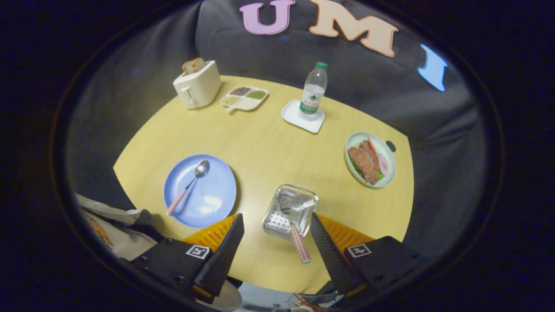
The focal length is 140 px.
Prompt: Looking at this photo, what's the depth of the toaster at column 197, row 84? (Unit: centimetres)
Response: The camera is 35.6 centimetres from the toaster at column 197, row 84.

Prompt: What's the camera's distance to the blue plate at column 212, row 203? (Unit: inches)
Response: Roughly 11.9 inches from the viewpoint.

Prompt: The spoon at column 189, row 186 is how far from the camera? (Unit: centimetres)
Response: It's 31.3 centimetres away.

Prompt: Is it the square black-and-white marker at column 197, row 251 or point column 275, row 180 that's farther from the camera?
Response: Probably point column 275, row 180.

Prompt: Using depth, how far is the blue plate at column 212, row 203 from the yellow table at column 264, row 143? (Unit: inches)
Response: 9.2 inches or so.

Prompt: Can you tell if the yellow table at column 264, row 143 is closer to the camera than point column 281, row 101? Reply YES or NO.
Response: YES

